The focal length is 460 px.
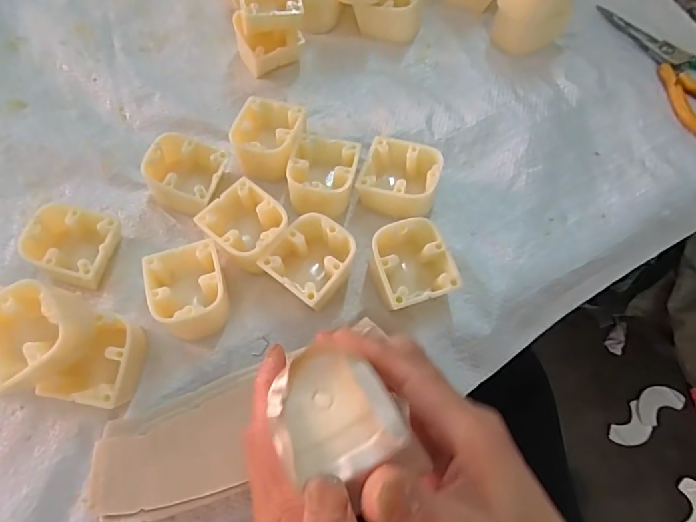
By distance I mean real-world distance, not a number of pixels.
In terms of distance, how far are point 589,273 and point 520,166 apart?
9.7cm

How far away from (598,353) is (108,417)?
1.059 meters

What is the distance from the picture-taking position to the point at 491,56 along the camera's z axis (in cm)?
43.5

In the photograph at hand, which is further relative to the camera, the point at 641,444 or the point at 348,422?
the point at 641,444

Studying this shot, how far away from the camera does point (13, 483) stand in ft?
0.857

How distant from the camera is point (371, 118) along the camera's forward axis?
15.73 inches

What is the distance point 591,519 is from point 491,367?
844mm

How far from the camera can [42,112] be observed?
38.1 cm

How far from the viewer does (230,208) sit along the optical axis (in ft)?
1.077

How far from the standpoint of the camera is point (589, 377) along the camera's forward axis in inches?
41.47

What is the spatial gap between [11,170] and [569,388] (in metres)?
1.069

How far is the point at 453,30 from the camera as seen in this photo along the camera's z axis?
0.458m

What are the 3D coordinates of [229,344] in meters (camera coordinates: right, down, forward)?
(-0.081, 0.057, 0.308)

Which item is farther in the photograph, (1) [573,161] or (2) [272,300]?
(1) [573,161]

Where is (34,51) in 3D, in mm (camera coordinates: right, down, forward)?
(-298, -199, 417)

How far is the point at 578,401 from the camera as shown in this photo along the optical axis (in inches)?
40.75

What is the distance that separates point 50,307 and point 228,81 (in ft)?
0.853

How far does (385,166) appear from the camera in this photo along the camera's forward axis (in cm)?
36.8

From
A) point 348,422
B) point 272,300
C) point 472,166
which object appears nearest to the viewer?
point 348,422

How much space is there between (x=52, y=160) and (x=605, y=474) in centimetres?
111.1

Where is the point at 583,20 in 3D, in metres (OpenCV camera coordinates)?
(0.221, -0.228, 0.457)

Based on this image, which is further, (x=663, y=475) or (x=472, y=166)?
(x=663, y=475)

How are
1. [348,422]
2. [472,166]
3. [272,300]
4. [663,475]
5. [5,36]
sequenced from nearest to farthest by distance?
[348,422], [272,300], [472,166], [5,36], [663,475]
